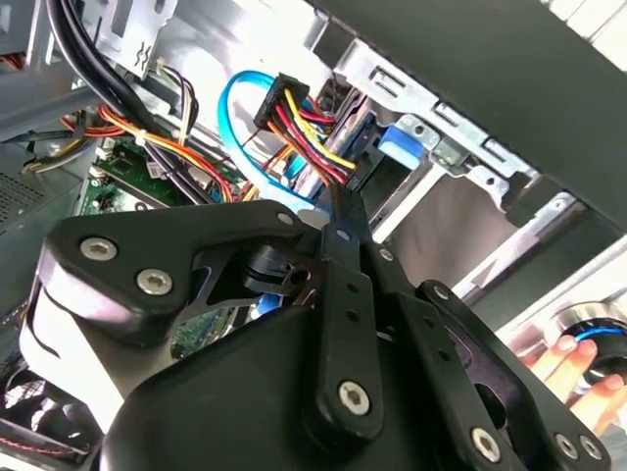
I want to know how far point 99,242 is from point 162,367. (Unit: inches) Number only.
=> 1.1
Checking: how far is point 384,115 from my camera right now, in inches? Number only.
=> 5.8
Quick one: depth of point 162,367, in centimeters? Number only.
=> 7.2
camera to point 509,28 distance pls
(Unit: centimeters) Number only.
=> 11.2
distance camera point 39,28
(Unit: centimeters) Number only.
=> 18.6
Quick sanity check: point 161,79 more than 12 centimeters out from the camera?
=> yes
